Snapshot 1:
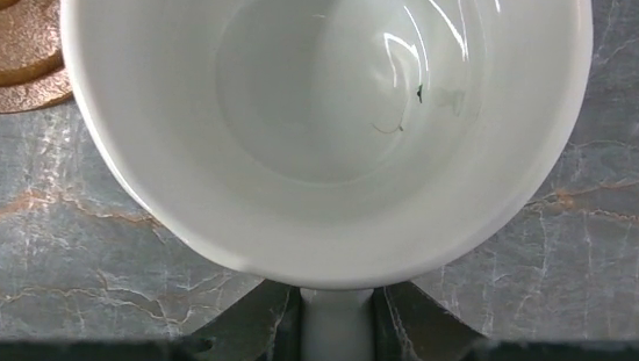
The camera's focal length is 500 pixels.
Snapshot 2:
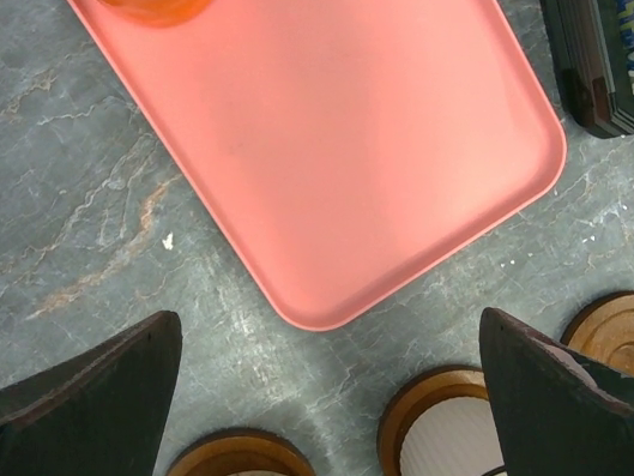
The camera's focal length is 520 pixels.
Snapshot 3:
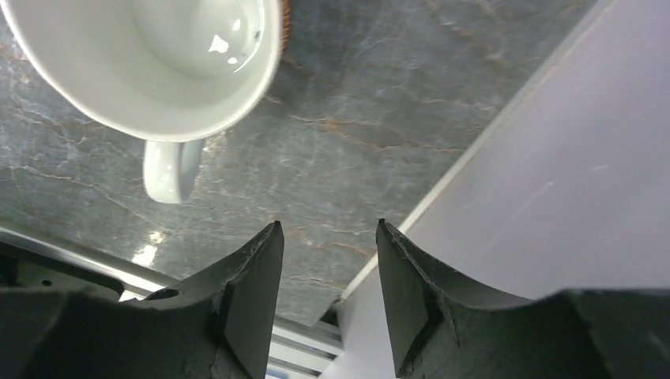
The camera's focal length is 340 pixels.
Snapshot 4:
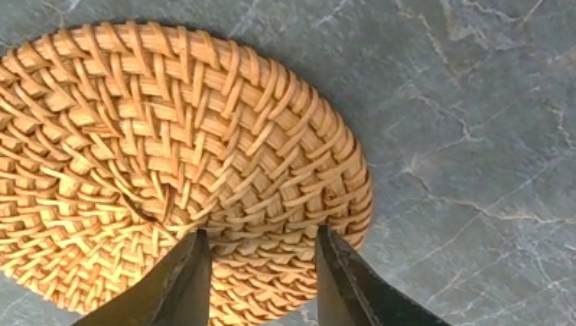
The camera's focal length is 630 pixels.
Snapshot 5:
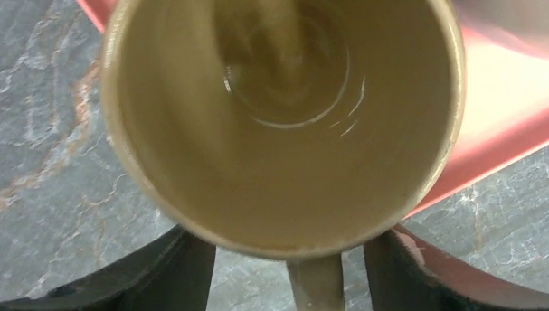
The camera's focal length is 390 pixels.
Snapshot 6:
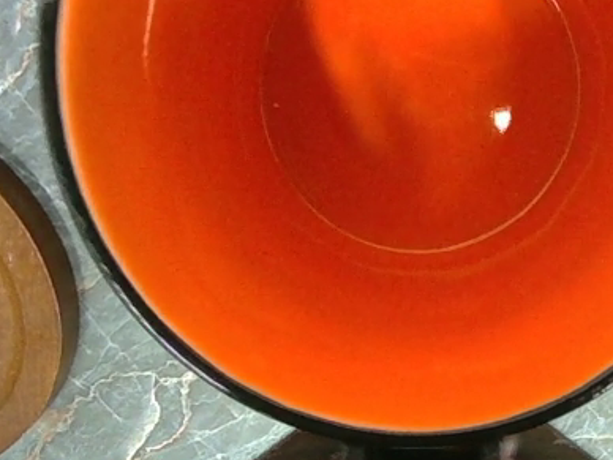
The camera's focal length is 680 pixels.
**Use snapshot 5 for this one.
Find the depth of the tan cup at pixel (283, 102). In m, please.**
Approx. 0.157 m

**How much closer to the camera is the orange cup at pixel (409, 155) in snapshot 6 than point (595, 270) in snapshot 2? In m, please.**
0.214 m

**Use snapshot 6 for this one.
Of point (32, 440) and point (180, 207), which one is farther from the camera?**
Point (32, 440)

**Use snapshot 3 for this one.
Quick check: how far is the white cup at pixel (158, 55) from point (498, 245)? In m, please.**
Approx. 0.260 m

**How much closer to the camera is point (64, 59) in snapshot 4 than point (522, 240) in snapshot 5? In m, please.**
0.082 m

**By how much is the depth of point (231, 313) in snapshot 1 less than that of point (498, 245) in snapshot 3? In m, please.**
0.164 m

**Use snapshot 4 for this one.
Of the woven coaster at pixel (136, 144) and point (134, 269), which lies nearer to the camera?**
The woven coaster at pixel (136, 144)

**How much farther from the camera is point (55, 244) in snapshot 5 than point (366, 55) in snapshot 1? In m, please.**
0.088 m

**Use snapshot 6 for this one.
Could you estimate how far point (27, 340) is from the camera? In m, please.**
Approx. 0.195 m

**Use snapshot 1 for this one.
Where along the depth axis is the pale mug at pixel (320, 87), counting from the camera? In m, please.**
Approx. 0.130 m

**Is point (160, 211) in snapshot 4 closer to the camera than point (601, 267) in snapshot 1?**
Yes

